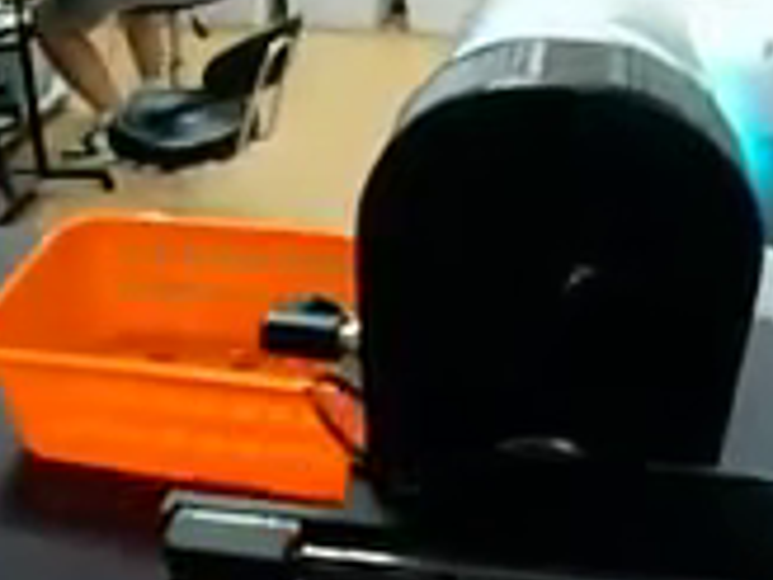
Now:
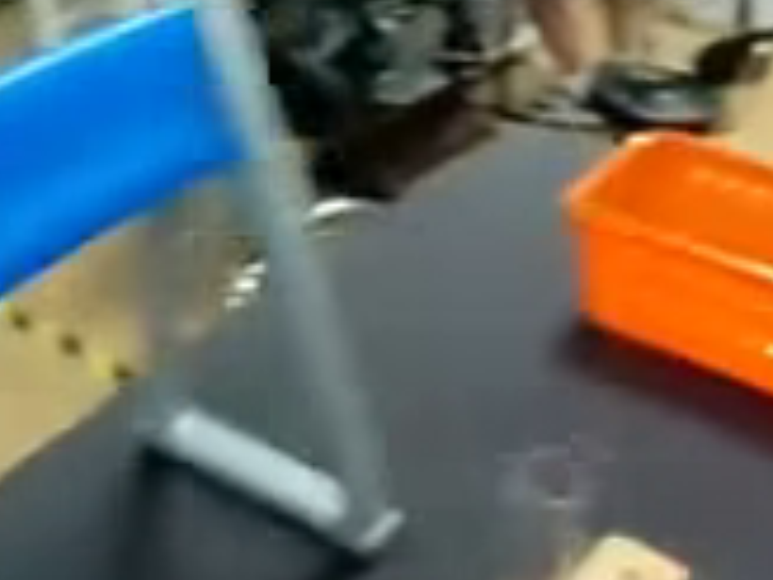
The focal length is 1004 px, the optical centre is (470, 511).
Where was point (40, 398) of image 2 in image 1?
out of view
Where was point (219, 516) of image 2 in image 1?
out of view
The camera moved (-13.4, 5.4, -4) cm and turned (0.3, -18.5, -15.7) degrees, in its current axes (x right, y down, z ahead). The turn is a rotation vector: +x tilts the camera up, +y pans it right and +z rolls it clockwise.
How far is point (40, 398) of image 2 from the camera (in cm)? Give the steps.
Match in image 1: out of view, so can't triangulate
Estimated depth ~ 178.6 cm
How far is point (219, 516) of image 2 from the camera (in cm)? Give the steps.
Match in image 1: out of view, so can't triangulate
Estimated depth ~ 51.6 cm
